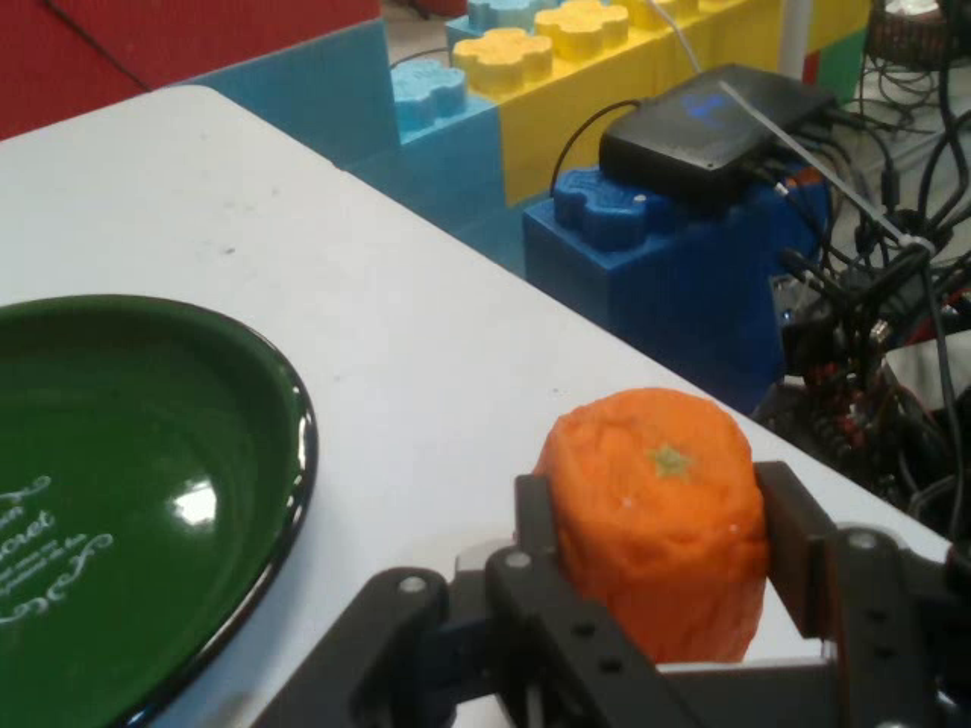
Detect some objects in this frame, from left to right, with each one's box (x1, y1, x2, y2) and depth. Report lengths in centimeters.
green plate: [0, 296, 317, 728], 33.6 cm
red toy block: [0, 0, 140, 140], 81.9 cm
light blue toy block: [187, 20, 399, 167], 101.8 cm
light blue toy block: [350, 59, 505, 234], 117.7 cm
yellow toy block: [454, 0, 780, 206], 128.5 cm
dark blue toy block: [525, 168, 816, 411], 94.5 cm
black router box: [599, 65, 836, 202], 89.8 cm
red toy block: [803, 52, 821, 85], 173.6 cm

